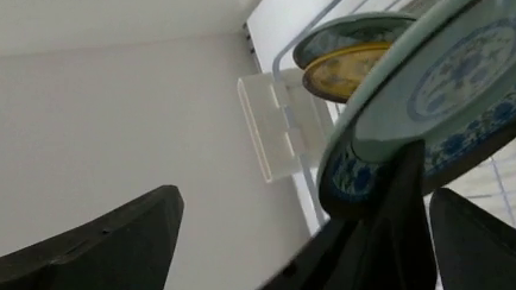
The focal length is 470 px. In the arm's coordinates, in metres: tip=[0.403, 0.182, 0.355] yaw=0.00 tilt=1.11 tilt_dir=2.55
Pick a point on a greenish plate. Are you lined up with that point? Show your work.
Greenish plate: pixel (352, 32)
Where the gripper would land if it went straight down: (334, 189)
Gap right in the picture ≈ -0.223 m (measured in the arm's xy plane; from this camera angle, the point appears right of the landing spot)
Gap up in the picture ≈ 0.018 m
Picture right, in the arm's axes = (cos(yaw), sin(yaw)) = (cos(0.00), sin(0.00)) = (1.000, 0.000)
Picture up, in the arm's axes = (-sin(yaw), cos(yaw)) = (0.000, 1.000)
Move = gap right × picture right + gap up × picture up = -0.223 × (1.000, 0.000) + 0.018 × (0.000, 1.000) = (-0.223, 0.018) m
Target = tip + move = (0.403, 0.182) + (-0.223, 0.018) = (0.180, 0.200) m
Distance to move = √((-0.223)² + 0.018²) = 0.224 m
Lined up (within 0.02 m)? 0.224 ≥ 0.02, so no
